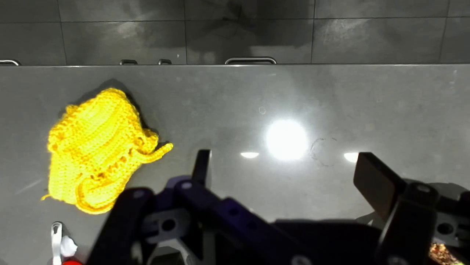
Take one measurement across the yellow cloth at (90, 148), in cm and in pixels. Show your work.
Real size ≈ 13.7 cm
Edges: (61, 118), (125, 183)
Size in the image = √((125 − 61)² + (183 − 118)²) = 91 px
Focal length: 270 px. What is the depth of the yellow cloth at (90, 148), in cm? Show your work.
Distance from the camera = focal length × real size / size in the image = 270 × 13.7 / 91 = 40.6 cm
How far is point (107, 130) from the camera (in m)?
0.416
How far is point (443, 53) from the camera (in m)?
1.264
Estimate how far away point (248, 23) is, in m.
1.255
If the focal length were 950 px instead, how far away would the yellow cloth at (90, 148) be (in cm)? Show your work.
Distance from the camera = focal length × real size / size in the image = 950 × 13.7 / 91 = 143.0 cm
